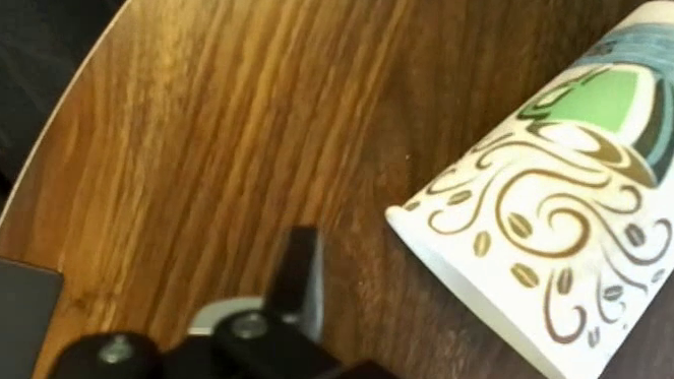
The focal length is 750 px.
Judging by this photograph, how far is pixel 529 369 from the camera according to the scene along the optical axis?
30.8 cm

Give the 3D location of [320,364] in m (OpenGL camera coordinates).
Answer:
(-0.002, -0.024, -0.102)

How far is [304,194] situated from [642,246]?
12.1 centimetres

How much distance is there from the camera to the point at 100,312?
0.270 m

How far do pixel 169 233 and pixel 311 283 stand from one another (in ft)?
0.455

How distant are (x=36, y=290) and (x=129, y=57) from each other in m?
0.087

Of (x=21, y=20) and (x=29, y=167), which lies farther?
(x=21, y=20)

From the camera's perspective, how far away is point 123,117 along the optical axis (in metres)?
0.252

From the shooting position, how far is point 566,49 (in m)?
0.271

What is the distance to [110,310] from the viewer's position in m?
0.270

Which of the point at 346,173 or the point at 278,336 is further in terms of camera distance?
the point at 346,173

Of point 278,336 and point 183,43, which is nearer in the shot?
point 278,336

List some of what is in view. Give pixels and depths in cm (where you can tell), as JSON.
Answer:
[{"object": "round dark brown wooden table", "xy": [210, 110], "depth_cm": 25.6}, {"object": "tapered white paper cup", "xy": [587, 201]}]

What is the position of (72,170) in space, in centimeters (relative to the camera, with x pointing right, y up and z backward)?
(-8.8, 0.7, -25.4)

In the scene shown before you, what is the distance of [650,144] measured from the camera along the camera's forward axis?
20.0cm

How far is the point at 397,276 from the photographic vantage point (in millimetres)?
286

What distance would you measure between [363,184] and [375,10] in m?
0.062

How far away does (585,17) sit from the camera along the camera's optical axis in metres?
0.269
